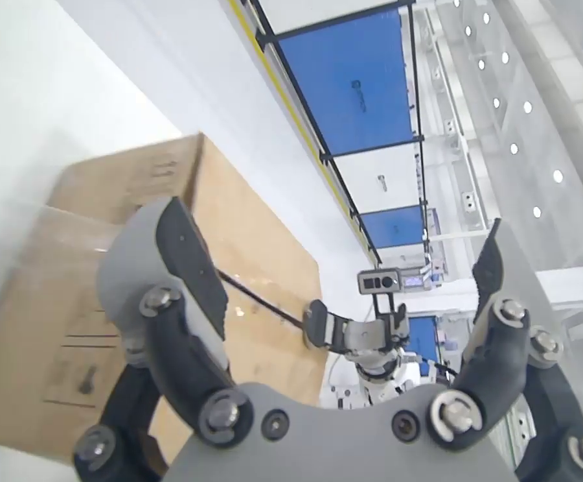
### Estimate the distance between the camera and the spot at pixel (65, 285).
I'd say 0.25 meters.

### What is the distance between the camera and the spot at pixel (474, 119)?
Looks like 5.99 meters.

### Which one is closer up, the spot at pixel (407, 24) or the spot at pixel (536, 109)?
That's the spot at pixel (407, 24).

### What's the depth of the spot at pixel (334, 115) in this frame?
It's roughly 2.81 meters from the lens.

